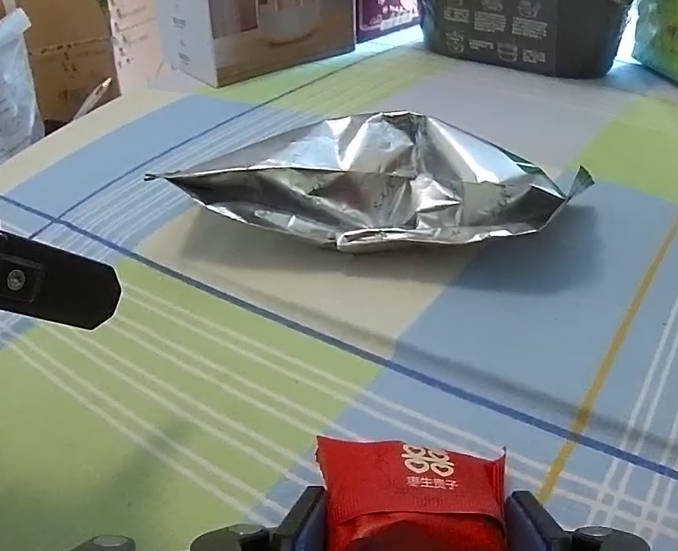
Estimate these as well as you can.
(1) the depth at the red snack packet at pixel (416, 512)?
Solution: 118 mm
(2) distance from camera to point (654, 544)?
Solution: 141 mm
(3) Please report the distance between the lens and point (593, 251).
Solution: 255 mm
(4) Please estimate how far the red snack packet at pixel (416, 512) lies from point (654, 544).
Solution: 78 mm
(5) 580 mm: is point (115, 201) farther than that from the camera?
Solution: no
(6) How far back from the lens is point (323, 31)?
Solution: 491 mm
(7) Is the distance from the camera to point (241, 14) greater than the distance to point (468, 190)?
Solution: yes
